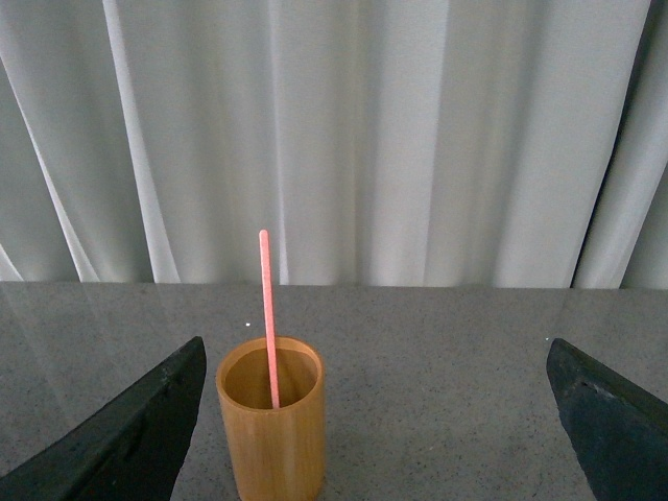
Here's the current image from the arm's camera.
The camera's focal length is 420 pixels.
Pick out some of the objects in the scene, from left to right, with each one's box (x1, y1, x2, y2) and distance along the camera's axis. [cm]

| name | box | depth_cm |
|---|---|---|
| white curtain | [0, 0, 668, 288] | 54.4 |
| orange cup | [216, 336, 325, 501] | 29.9 |

